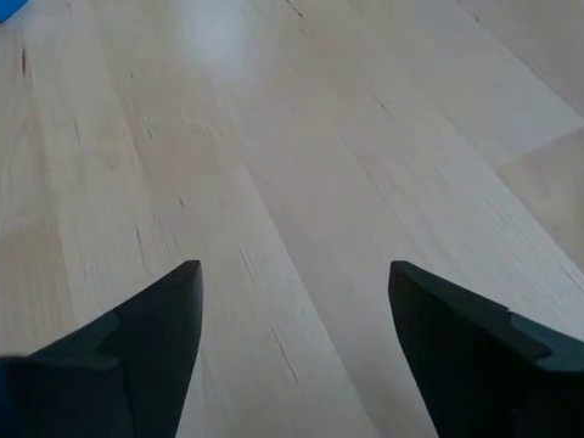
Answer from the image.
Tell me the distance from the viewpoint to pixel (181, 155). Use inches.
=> Looks like 7.5 in.
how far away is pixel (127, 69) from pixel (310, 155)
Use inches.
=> I get 4.9 in.
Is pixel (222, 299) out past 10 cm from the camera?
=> Yes
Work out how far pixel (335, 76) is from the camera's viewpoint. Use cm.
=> Estimated at 20.4 cm.
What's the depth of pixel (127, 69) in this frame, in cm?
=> I'd say 22.1 cm.
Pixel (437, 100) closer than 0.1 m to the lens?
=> No
